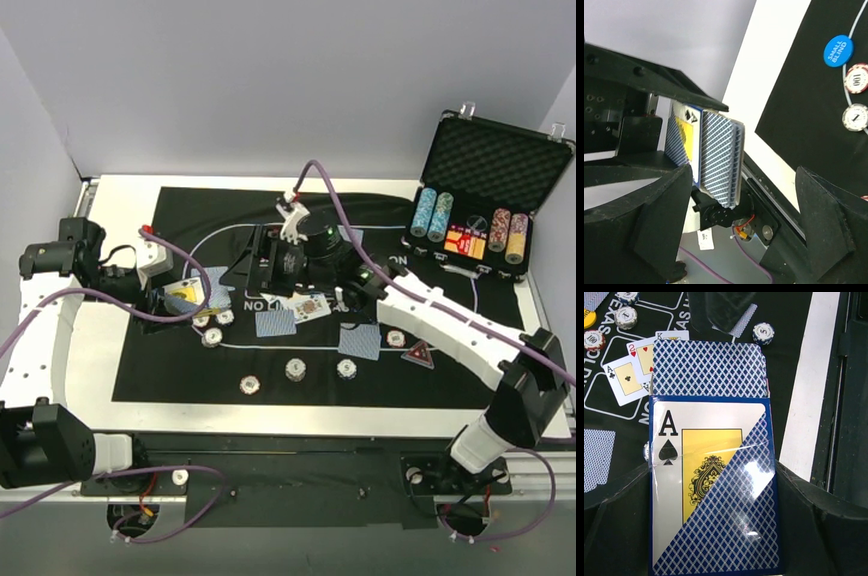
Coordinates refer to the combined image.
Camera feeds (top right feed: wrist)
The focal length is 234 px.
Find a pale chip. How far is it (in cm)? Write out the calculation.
Pixel: (856, 117)
Endpoints: (856, 103), (856, 131)
Size in pixels = 131 - 103 = 28 px
Real size ≈ 4.0 cm
Depth = focal length × real size / size in pixels = 234 × 4.0 / 28 = 33.4 cm
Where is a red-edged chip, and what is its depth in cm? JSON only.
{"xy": [858, 78], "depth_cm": 34.6}
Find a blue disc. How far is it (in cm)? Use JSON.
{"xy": [838, 50], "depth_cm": 37.4}
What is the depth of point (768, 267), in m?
0.496
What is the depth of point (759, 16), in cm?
53.3
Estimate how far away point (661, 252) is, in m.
0.097
